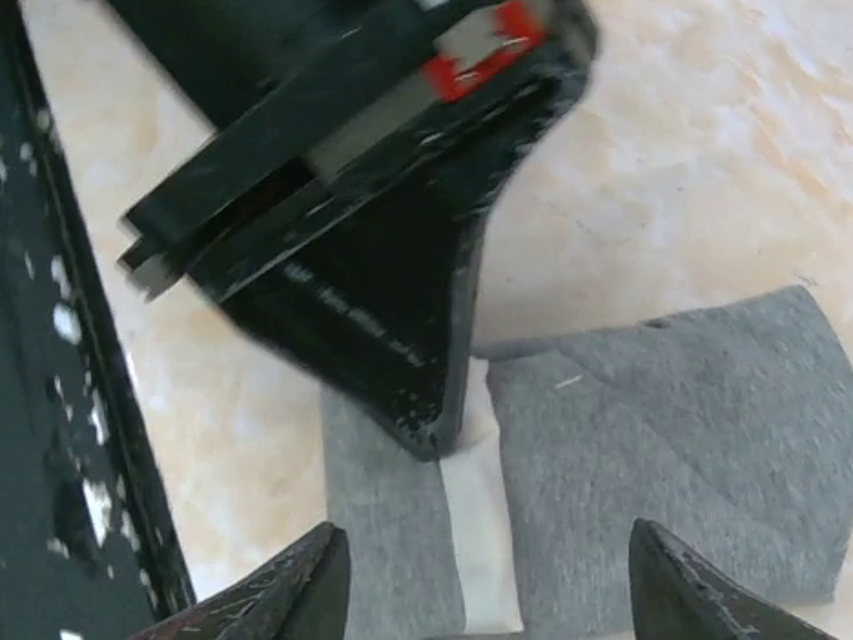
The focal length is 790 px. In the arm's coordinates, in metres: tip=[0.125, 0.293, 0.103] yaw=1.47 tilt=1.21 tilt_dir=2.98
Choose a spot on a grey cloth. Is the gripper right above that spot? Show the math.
Grey cloth: at (684, 420)
Going straight down, the gripper lands at: (450, 598)
Offset right in the picture ≈ 0.073 m
Offset up in the picture ≈ 0.057 m
Picture right, in the arm's axes = (cos(yaw), sin(yaw)) = (cos(1.47), sin(1.47)) = (0.101, 0.995)
Picture up, in the arm's axes = (-sin(yaw), cos(yaw)) = (-0.995, 0.101)
Move = offset right × picture right + offset up × picture up = 0.073 × (0.101, 0.995) + 0.057 × (-0.995, 0.101) = (-0.049, 0.078) m
Target = tip + move = (0.125, 0.293) + (-0.049, 0.078) = (0.076, 0.371) m
Distance to move = √((-0.049)² + 0.078²) = 0.092 m
Lined up (within 0.02 m)? 0.092 ≥ 0.02, so no
